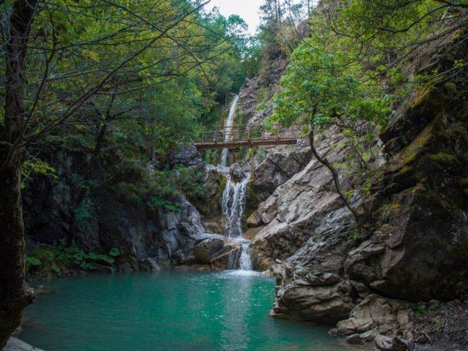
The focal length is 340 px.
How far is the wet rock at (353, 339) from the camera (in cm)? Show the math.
Endpoints: (346, 341), (361, 337)
Actual span ≈ 27.1 cm
Apparent span = √((361 − 346)² + (341 − 337)²) = 16 px
Depth = focal length × actual span ÷ apparent span = 340 × 27.1 ÷ 16 = 575.9 cm
